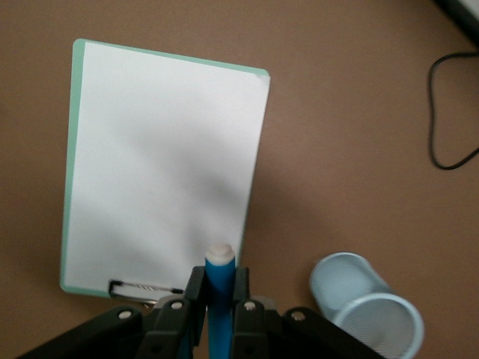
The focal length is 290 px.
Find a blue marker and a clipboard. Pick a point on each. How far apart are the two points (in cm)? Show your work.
Blue marker: at (220, 267), depth ~ 14.5 cm
Clipboard: at (165, 125), depth ~ 33.6 cm
Gap in the image plane ~ 13.3 cm
Depth gap = 33.6 - 14.5 = 19.1 cm
Distance = sqrt(gap in the image plane**2 + depth gap**2) = sqrt(13.3**2 + 19.1**2) = 23.3 cm
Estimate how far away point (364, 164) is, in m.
0.35
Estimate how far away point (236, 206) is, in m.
0.35
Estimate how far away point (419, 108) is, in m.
0.34
